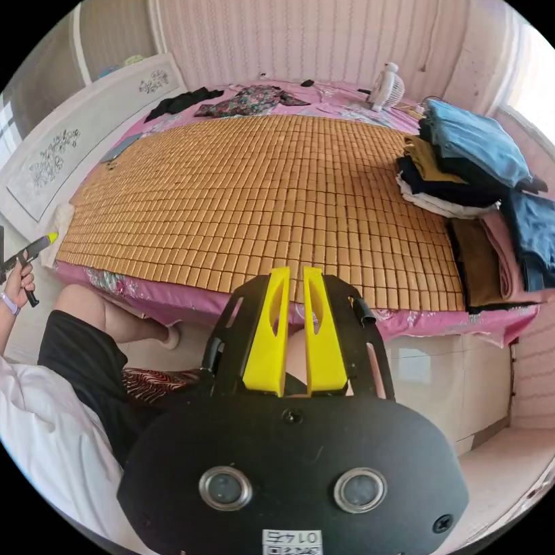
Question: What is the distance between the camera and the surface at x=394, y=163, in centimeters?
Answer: Estimated at 46.6 cm.

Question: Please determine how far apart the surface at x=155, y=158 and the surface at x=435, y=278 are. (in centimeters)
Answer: The distance is about 103.0 cm.

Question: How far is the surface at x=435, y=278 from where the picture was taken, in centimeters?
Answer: I'd say 30.4 cm.

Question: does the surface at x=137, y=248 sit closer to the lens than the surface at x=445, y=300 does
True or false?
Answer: false

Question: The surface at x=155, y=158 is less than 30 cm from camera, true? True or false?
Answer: false

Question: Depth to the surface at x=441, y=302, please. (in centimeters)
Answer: The surface at x=441, y=302 sits about 28.3 cm away.

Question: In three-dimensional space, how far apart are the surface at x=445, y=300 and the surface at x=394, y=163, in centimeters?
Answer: Somewhere around 45.6 cm.

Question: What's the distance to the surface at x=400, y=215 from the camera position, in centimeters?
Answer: That's 37.4 cm.

